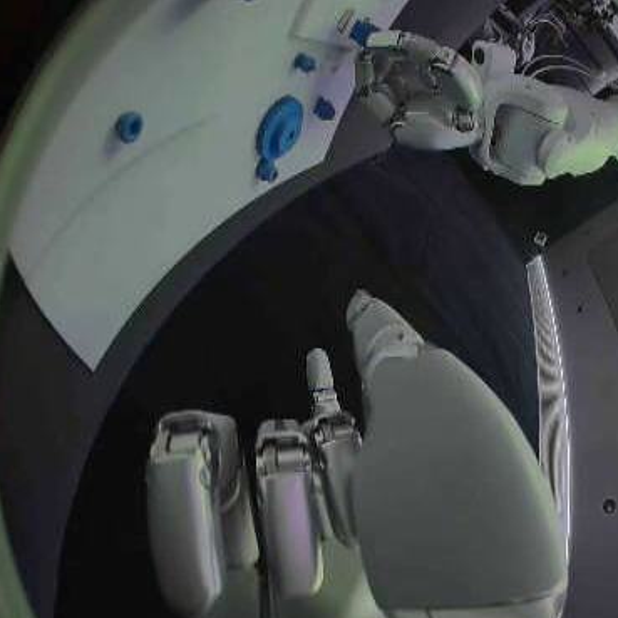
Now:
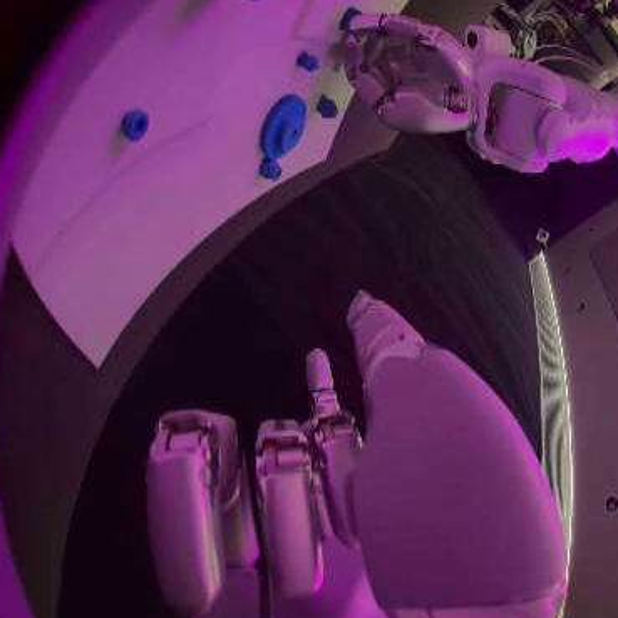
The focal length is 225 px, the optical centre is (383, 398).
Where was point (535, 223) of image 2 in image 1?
[533, 226]
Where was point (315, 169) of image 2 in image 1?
[313, 171]
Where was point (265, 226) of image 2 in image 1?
[262, 228]
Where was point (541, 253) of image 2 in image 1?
[539, 255]
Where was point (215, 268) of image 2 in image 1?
[212, 270]
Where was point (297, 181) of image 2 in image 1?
[295, 183]
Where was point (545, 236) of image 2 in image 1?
[542, 239]
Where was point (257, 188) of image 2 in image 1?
[253, 190]
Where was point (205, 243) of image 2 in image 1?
[202, 244]
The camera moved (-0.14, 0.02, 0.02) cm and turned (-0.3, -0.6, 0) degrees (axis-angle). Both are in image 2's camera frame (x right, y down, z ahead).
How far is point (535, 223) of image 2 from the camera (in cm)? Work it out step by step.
In image 1: (533, 226)
Lens distortion: too large to triangulate
Depth ≈ 205.9 cm
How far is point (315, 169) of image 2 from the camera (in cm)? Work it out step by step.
In image 1: (313, 171)
Lens distortion: too large to triangulate
Depth ≈ 32.1 cm
